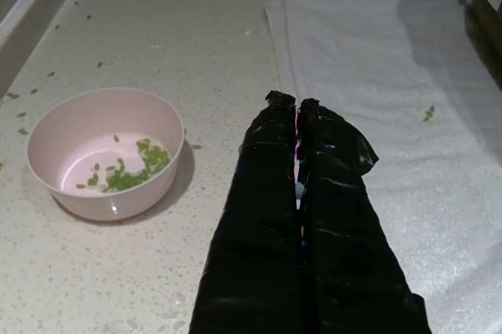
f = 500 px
I'm about to grab the bowl. How wide is it? Approx. 11.6 centimeters.
